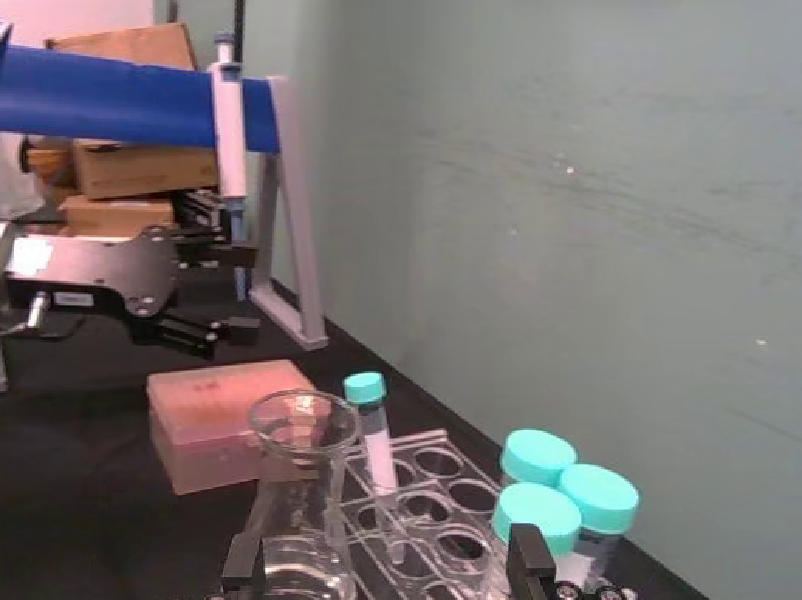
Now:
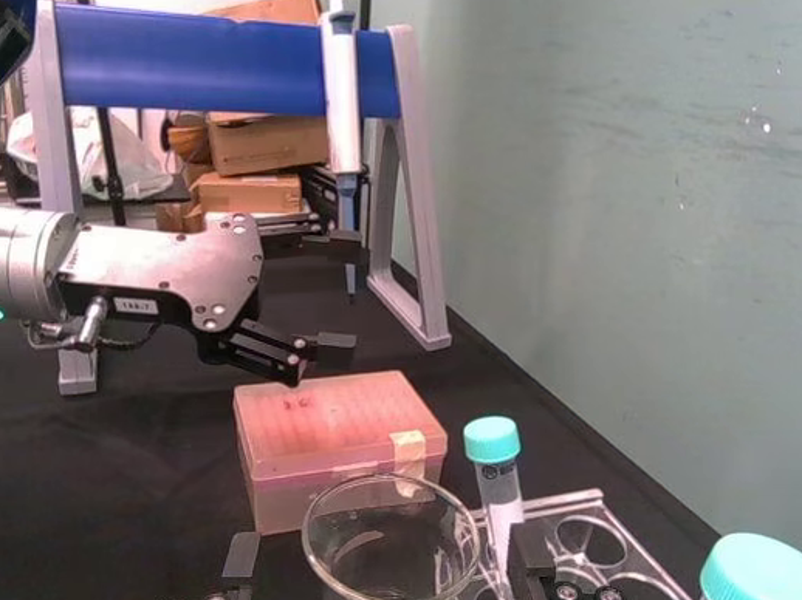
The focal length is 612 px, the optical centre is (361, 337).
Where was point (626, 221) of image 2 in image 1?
[470, 244]
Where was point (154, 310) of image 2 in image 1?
[90, 302]
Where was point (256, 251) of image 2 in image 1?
[173, 255]
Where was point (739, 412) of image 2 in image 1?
[562, 399]
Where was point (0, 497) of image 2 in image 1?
out of view
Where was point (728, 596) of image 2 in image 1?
[513, 463]
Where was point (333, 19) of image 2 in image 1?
[222, 69]
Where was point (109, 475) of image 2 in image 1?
[33, 458]
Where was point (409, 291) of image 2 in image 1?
[289, 301]
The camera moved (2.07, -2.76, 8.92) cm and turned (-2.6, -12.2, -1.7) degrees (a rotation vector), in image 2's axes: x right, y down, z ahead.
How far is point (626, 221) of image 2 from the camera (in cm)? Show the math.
Same point in image 1: (470, 244)
Lens distortion: small
Corrected for the turn = (470, 244) rotated by (2.6, 12.2, 1.7) degrees = (617, 214)
Shift in x = 617 - 626 = -9 px, too small to triangulate
Depth by eye: about 88.4 cm
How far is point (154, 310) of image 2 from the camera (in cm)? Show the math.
Same point in image 1: (90, 302)
Lens distortion: small
Corrected for the turn = (90, 302) rotated by (2.6, 12.2, 1.7) degrees = (235, 272)
Shift in x = 235 - 154 = 81 px
Pixels from centre = 235 - 361 = -126 px
Depth = (focal length * move right - pixels from centre * move ahead) / shift = (612 * 2.07 - (-126) * 8.92) / 81 = (1266.84 - (-1123.92)) / 81 = 2390.76 / 81 = 29.5 cm
